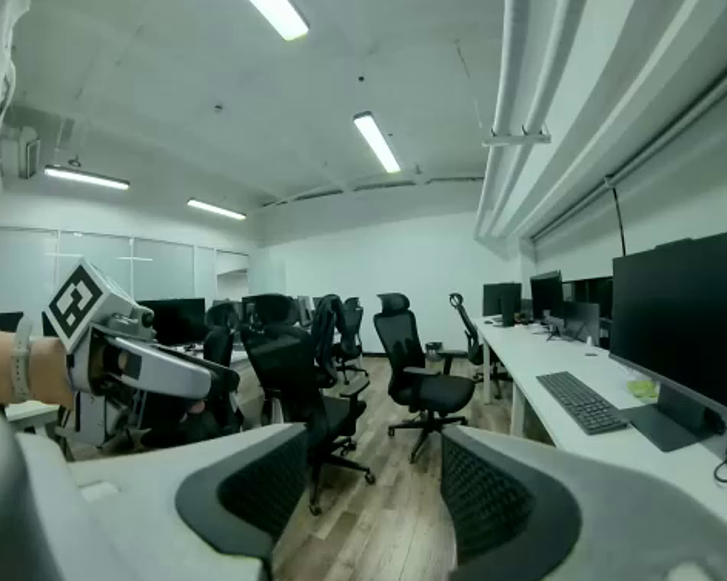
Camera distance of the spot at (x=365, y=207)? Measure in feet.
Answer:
~14.6 feet
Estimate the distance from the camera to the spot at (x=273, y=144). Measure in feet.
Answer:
~10.0 feet
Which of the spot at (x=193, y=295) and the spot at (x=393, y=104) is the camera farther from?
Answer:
the spot at (x=193, y=295)
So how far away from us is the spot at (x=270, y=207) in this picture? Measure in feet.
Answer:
~16.9 feet
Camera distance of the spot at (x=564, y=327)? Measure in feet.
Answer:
~3.8 feet
